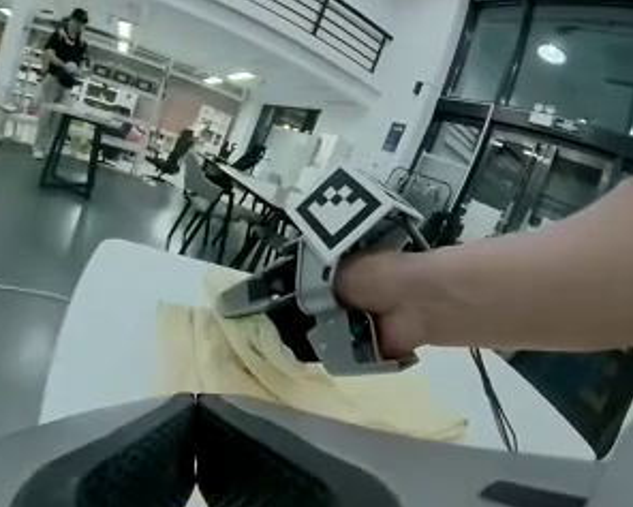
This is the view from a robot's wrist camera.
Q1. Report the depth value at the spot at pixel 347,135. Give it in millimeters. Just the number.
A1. 5852

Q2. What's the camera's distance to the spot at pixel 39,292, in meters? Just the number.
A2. 1.147

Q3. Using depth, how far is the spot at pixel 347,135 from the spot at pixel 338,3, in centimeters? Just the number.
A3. 223.6

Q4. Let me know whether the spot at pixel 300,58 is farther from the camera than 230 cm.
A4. Yes

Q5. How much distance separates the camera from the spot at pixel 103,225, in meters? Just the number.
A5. 2.116

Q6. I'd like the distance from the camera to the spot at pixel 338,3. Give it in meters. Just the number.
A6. 4.515

